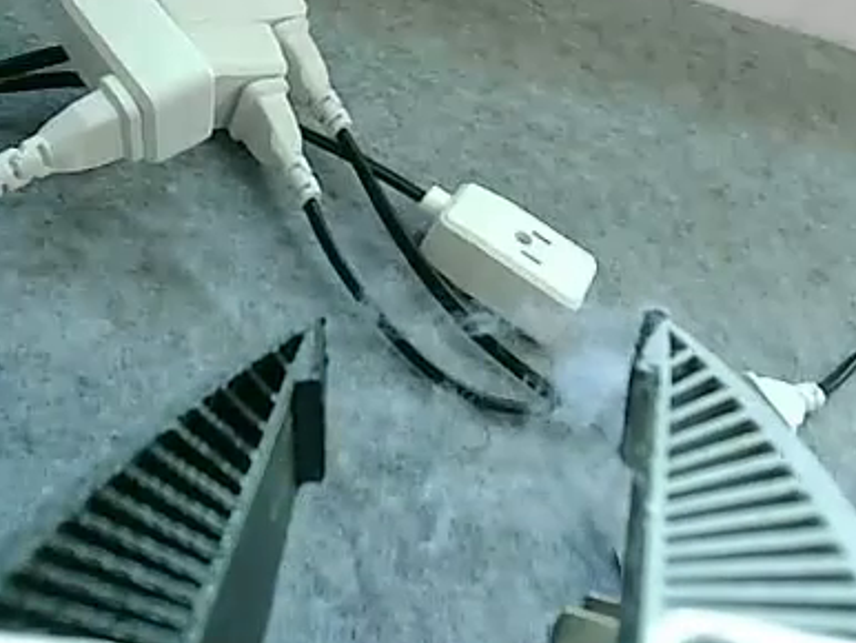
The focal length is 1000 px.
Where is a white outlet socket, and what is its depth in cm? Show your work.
Pixel: (511, 251)
Edge pixels: (421, 206), (580, 307)
Apparent size = sqrt((580 - 421)^2 + (307 - 206)^2) = 188 px
Real size ≈ 5.5 cm
Distance = focal length * real size / apparent size = 1000 * 5.5 / 188 = 29.3 cm
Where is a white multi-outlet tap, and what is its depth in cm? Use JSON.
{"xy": [140, 56], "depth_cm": 24.9}
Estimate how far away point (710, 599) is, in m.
0.083
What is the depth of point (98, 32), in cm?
24.7
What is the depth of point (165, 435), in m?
0.107
